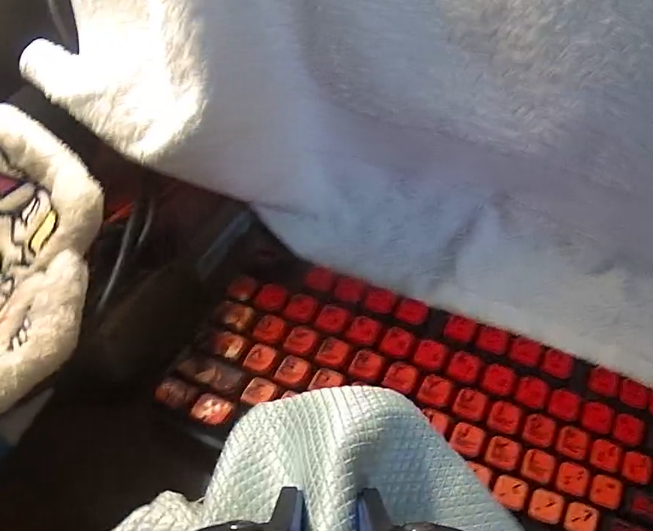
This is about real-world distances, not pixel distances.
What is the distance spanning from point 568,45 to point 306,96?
127 millimetres

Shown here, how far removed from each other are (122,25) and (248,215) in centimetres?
14.5

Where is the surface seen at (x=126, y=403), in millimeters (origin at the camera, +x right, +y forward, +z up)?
(-108, 278, -71)

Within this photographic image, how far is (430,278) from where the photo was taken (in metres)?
0.31

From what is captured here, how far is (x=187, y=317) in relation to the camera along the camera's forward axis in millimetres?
310

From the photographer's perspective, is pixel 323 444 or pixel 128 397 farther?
pixel 128 397

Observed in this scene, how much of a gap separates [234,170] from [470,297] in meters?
0.14

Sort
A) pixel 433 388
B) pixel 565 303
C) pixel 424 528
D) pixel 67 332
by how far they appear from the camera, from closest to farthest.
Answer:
pixel 424 528 < pixel 67 332 < pixel 433 388 < pixel 565 303

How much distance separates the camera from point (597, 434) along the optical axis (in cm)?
24.1

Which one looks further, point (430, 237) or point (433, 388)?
point (430, 237)

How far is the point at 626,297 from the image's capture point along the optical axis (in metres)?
0.28

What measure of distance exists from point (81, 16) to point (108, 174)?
9.3cm

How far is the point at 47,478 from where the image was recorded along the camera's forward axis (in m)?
0.25

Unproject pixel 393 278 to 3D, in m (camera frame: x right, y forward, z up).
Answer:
(0.038, 0.319, -0.007)

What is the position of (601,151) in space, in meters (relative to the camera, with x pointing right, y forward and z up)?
(0.124, 0.230, 0.057)

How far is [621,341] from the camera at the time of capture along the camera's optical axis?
0.28 m

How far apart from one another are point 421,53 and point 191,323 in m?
0.19

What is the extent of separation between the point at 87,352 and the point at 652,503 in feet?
0.96

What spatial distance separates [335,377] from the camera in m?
0.27

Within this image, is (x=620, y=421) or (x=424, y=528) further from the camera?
(x=620, y=421)

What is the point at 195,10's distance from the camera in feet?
0.68

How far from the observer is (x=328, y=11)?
0.750ft

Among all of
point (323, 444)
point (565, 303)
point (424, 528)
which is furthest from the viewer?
point (565, 303)
